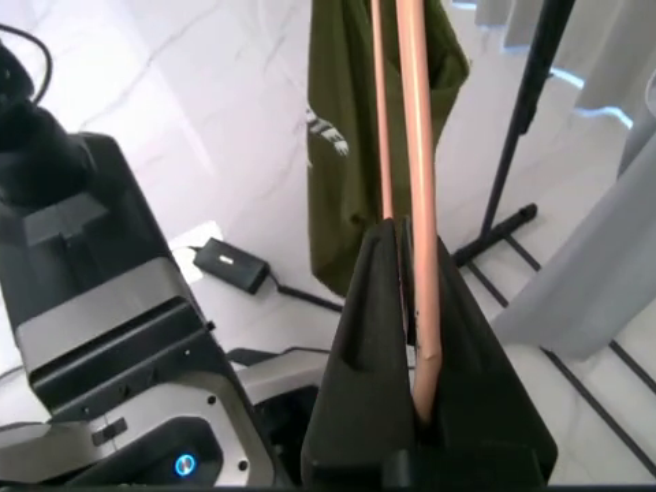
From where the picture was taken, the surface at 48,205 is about 46.0 cm away.
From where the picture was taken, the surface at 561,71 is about 151.1 cm away.
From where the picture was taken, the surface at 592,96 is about 139.4 cm away.
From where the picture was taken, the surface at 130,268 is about 44.7 cm away.
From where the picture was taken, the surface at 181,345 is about 42.7 cm away.
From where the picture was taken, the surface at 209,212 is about 141.5 cm away.
